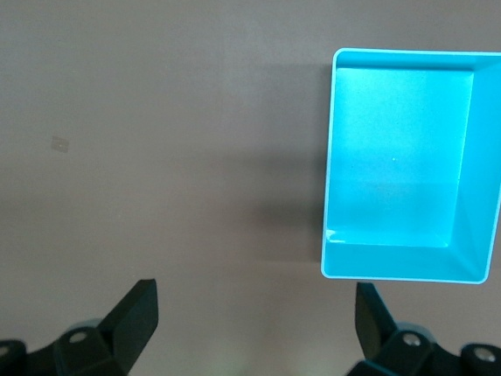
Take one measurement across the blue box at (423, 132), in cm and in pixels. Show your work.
Real size ≈ 32.2 cm
Edge pixels: (415, 279), (428, 52)
Apparent size = √((428 - 415)² + (279 - 52)²) = 227 px
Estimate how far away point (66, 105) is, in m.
0.555
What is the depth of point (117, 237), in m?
0.599
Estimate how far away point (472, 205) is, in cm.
52.6
